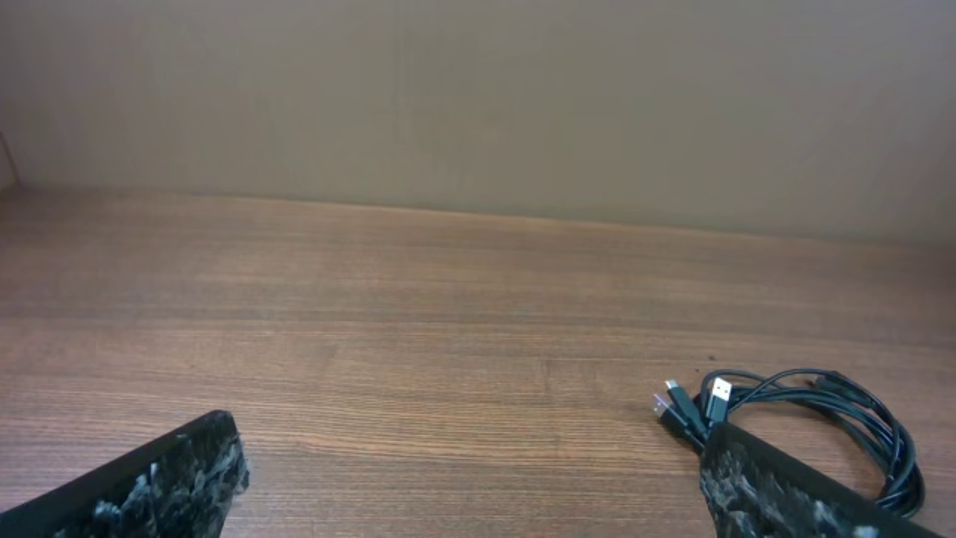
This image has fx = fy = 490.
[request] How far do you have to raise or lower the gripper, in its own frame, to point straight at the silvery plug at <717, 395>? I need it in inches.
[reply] down: 6 in
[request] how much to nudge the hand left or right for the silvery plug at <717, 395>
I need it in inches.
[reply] right: 6 in
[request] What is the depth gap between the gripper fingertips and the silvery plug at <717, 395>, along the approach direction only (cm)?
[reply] 18 cm
